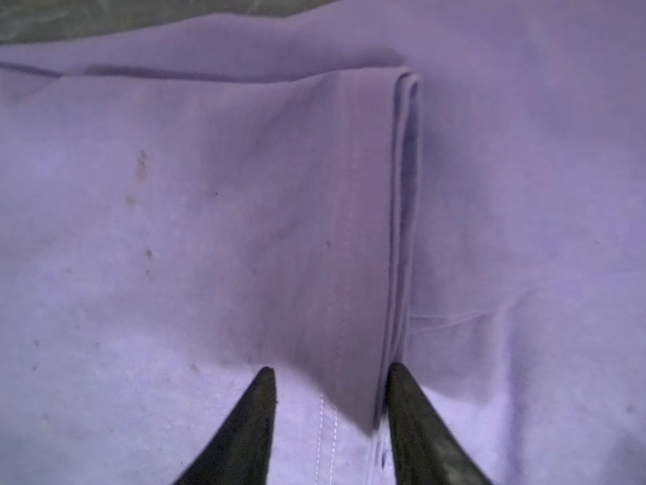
The spot at [164, 189] sits 10.1 centimeters from the camera.
Looking through the camera, the spot at [645, 448] is about 9.9 centimeters away.
The estimated depth of the spot at [616, 285] from the camera is 8.9 centimeters.
The segment joining the spot at [486, 373] and the spot at [164, 189] has a length of 13.3 centimeters.
Relative to the camera, the spot at [486, 373] sits at a depth of 9.8 centimeters.
As the crow flies, the spot at [142, 429] to the spot at [494, 43] is 18.8 centimeters.
The z-distance from the camera to the spot at [142, 429] is 11.7 centimeters.
In camera coordinates, the spot at [143, 165] has a depth of 9.9 centimeters.
